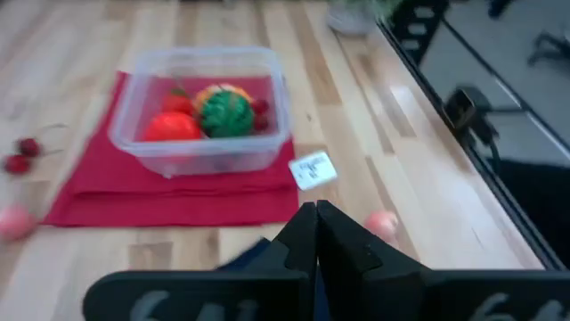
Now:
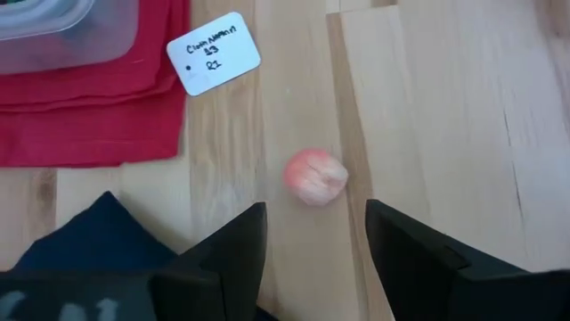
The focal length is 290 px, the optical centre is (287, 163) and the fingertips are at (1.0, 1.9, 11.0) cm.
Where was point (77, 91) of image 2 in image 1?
[242, 184]
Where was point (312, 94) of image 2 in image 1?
[366, 191]
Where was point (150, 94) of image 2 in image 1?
[285, 186]
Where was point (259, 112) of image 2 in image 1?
[341, 199]
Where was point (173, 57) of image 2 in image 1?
[292, 170]
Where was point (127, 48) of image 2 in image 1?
[268, 164]
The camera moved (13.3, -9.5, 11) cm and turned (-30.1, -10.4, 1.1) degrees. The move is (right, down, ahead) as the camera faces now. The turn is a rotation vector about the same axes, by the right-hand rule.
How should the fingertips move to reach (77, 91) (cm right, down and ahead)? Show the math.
Match in image 1: (242, 184)
Lens distortion: small
Corrected for the turn = (242, 184) rotated by (30.1, 10.4, -1.1) degrees = (293, 23)
Disparity in x = 293 - 77 = 216 px
Pixels from centre = 293 - 287 = 6 px
Depth = (focal length · move right - pixels from centre · move ahead) / disparity = (290 · 13.3 - 6 · 11) / 216 = (3857 - 66) / 216 = 3791 / 216 = 17.6 cm
Right of the camera ≈ -13.0 cm
Down from the camera ≈ -4.4 cm
From the fingertips = (right, down, depth) - fingertips = (-13.0, -4.4, 17.6) - (1.0, 1.9, 11.0) = (-14.0, -6.3, 6.6) cm
Between the fingers? no
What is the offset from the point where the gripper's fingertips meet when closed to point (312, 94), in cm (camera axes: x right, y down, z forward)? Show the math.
Match in image 1: (366, 191)
Lens distortion: small
Corrected for the turn = (366, 191) rotated by (30.1, 10.4, -1.1) degrees = (438, 23)
Disparity in x = 438 - 312 = 126 px
Pixels from centre = 438 - 287 = 151 px
Depth = (focal length · move right - pixels from centre · move ahead) / disparity = (290 · 13.3 - 151 · 11) / 126 = (3857 - 1661) / 126 = 2196 / 126 = 17.4 cm
Right of the camera = (x - centre x) · depth / focal length = (312 - 287) · 17.4 / 290 = 1.5 cm
Down from the camera = (y - centre y) · depth / focal length = (94 - 163) · 17.4 / 290 = -4.1 cm
From the fingertips = (right, down, depth) - fingertips = (1.5, -4.1, 17.4) - (1.0, 1.9, 11.0) = (0.5, -6.0, 6.4) cm
Between the fingers? no
